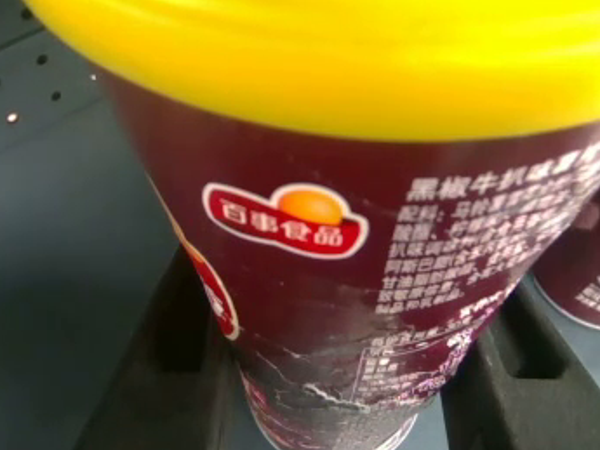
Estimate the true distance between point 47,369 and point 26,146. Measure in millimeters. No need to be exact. Estimated: 117 millimeters.
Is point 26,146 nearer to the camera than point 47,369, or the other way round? Point 47,369 is closest.
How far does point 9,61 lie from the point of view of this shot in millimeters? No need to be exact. I'd say 250 millimeters.
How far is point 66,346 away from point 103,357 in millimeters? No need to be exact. Straight line: 16 millimeters.
